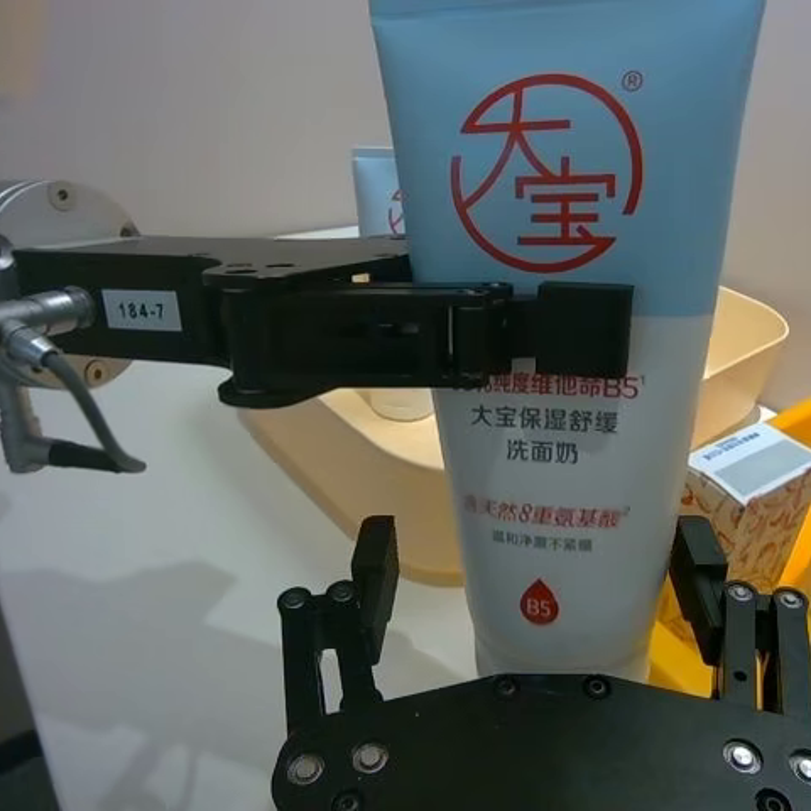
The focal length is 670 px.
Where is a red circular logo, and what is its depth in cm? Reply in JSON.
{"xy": [592, 185], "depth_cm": 12.3}
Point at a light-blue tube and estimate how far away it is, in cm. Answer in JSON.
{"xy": [566, 130], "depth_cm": 12.0}
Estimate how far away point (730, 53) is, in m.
0.13
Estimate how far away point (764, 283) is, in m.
0.51
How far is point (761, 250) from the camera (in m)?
0.51
